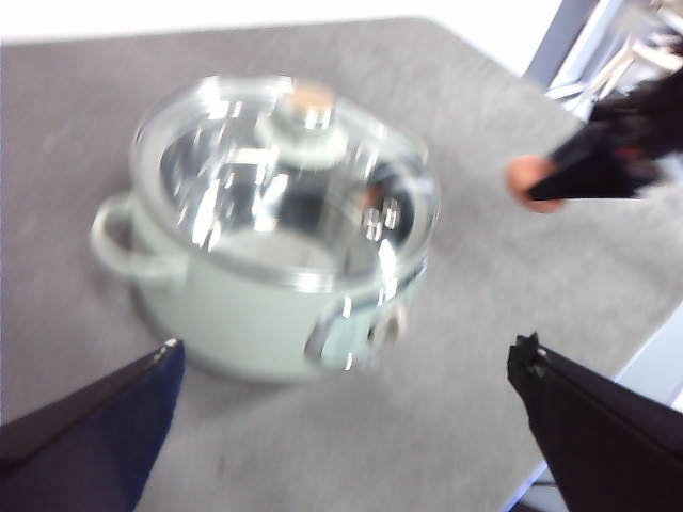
**Question:** Is the point at (483, 274) at less than 84 cm from the camera?
A. No
B. Yes
**Answer:** B. Yes

**Question:** How far is the point at (356, 221) from me, looking through this camera?
A. 44.5 cm
B. 75.1 cm
**Answer:** A. 44.5 cm

**Question:** Nearer to camera: the point at (94, 60), or the point at (580, 395)?
A. the point at (94, 60)
B. the point at (580, 395)
**Answer:** B. the point at (580, 395)

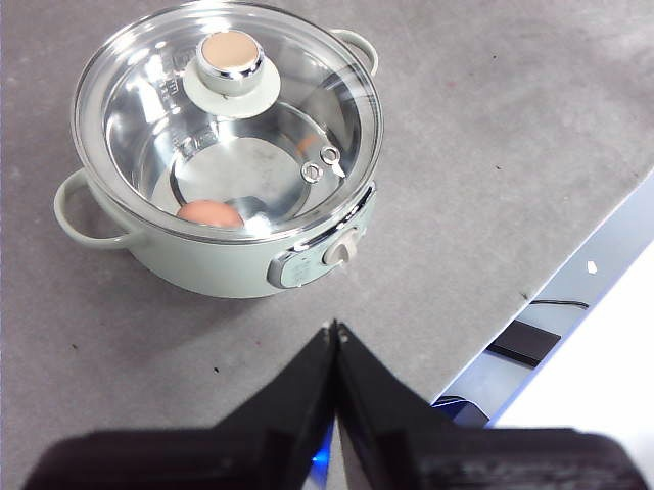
**Question:** Is the point at (152, 227) at less than 60 cm from the camera?
A. Yes
B. No
**Answer:** A. Yes

**Question:** How far is the point at (610, 152) from me, looking through this camera?
A. 59.8 cm
B. 110.9 cm
**Answer:** A. 59.8 cm

**Question:** Nearer to camera: the point at (535, 110), or the point at (470, 251)?
A. the point at (535, 110)
B. the point at (470, 251)
**Answer:** B. the point at (470, 251)

